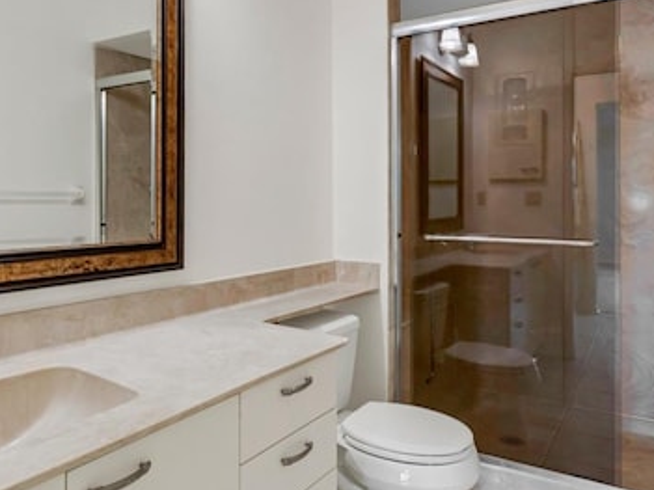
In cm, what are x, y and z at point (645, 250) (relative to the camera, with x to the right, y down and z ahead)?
(163, 2, 282)

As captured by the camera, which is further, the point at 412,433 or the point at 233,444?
the point at 412,433

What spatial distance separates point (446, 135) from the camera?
244 cm

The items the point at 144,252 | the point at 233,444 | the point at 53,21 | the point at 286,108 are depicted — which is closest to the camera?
the point at 233,444

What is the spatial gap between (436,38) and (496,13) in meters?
0.28

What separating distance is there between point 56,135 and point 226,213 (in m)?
0.69

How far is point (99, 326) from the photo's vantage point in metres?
1.52

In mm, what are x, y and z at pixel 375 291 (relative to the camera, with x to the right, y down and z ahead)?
(214, 203, 2445)

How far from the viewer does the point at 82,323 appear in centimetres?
147

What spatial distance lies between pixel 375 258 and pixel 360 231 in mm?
138

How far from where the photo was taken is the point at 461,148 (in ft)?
7.94

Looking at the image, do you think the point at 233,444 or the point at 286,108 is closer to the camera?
the point at 233,444

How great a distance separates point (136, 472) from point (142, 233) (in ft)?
2.78

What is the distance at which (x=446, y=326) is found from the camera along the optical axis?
2539mm

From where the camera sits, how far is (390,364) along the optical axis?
2.48m

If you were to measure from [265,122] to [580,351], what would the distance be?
1677mm

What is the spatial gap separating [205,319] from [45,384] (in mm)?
566

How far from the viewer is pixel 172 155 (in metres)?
1.70

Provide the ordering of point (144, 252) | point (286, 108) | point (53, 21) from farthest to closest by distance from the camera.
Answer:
point (286, 108)
point (144, 252)
point (53, 21)

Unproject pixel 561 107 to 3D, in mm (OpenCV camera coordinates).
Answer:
(988, -588, 2265)

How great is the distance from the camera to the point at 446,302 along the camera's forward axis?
254cm

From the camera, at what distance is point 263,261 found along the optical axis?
2.13 m

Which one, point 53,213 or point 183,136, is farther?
point 183,136
